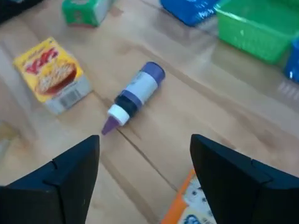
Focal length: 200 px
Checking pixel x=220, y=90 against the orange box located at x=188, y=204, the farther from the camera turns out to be pixel x=220, y=90.
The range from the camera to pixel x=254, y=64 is 12.2 inches.
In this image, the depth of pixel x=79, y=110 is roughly 11.5 inches.
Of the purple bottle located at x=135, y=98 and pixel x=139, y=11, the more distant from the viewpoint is pixel x=139, y=11.
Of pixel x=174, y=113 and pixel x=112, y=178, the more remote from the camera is pixel x=174, y=113.
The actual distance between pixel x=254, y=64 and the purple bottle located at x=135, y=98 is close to 7.3 inches.
